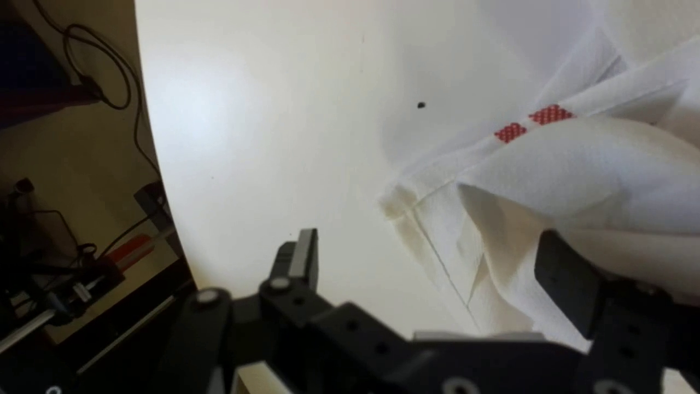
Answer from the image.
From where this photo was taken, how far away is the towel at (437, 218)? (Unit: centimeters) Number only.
18.8
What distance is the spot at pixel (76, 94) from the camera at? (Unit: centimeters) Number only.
121.8
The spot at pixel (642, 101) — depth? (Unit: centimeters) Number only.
13.4
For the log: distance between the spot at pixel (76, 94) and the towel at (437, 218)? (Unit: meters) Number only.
1.388
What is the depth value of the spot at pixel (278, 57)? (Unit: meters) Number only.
0.199
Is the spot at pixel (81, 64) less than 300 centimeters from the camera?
yep
